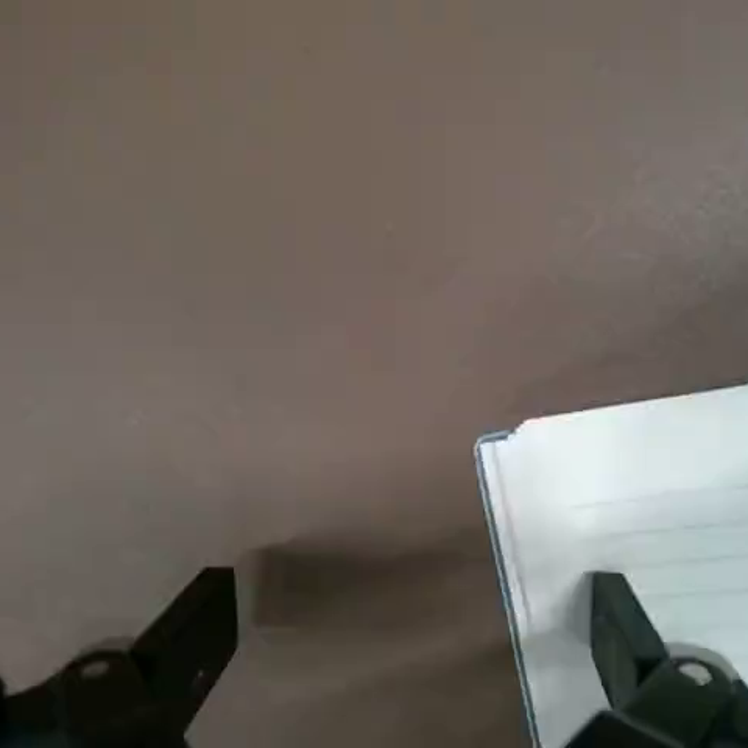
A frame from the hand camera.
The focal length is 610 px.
Tell me the sideways distance I'd have to cover to line up with the notebook at column 725, row 515. Measure in centimetres. Answer: 7.3 centimetres to the right
Vertically, in the tool's frame, how far is it from the tool tip's line to the notebook at column 725, row 515, in centimetres? Answer: 2.2 centimetres up
